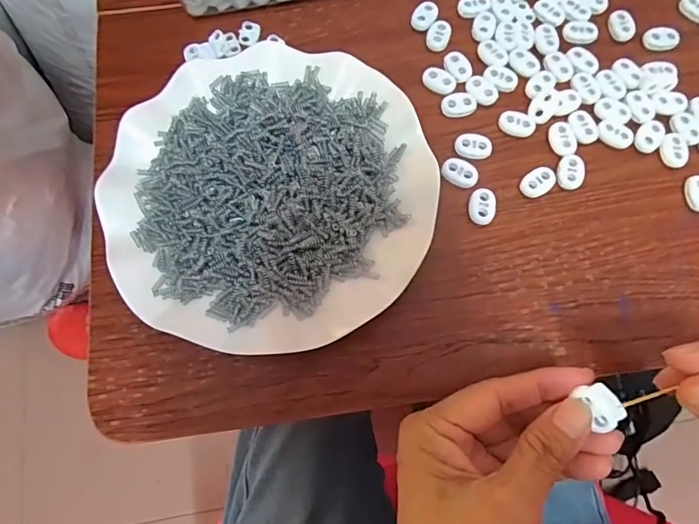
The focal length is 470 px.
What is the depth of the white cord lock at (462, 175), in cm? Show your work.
Opposite edges: (442, 165), (477, 181)
Real span ≈ 2.4 cm
Span in pixels = sqrt((477 - 442)^2 + (181 - 165)^2) = 38 px
Depth = focal length * real span / span in pixels = 470 * 2.4 / 38 = 29.7 cm
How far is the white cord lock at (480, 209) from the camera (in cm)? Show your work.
Opposite edges: (482, 188), (482, 226)
Real span ≈ 2.3 cm
Span in pixels = 226 - 188 = 38 px
Depth = focal length * real span / span in pixels = 470 * 2.3 / 38 = 28.4 cm
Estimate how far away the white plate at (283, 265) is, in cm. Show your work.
Opposite edges: (95, 196), (440, 196)
Real span ≈ 20.2 cm
Span in pixels = 440 - 95 = 345 px
Depth = focal length * real span / span in pixels = 470 * 20.2 / 345 = 27.5 cm
